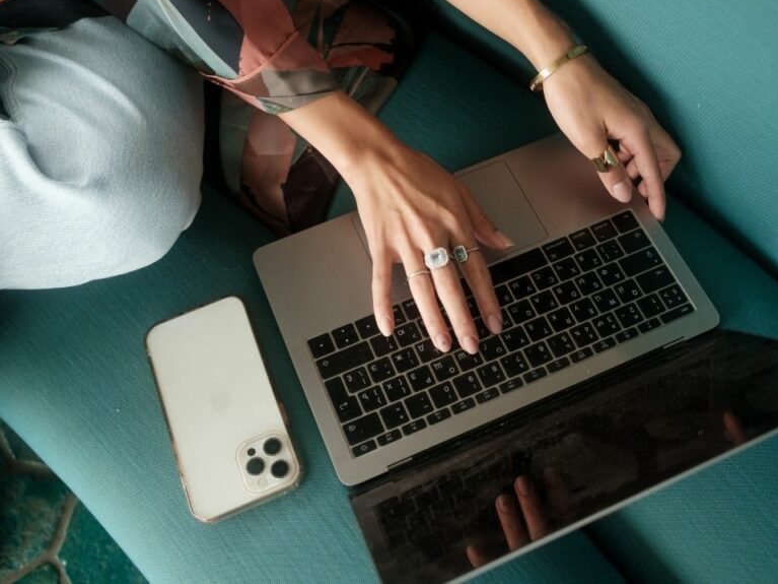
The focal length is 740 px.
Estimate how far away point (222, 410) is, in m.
0.728
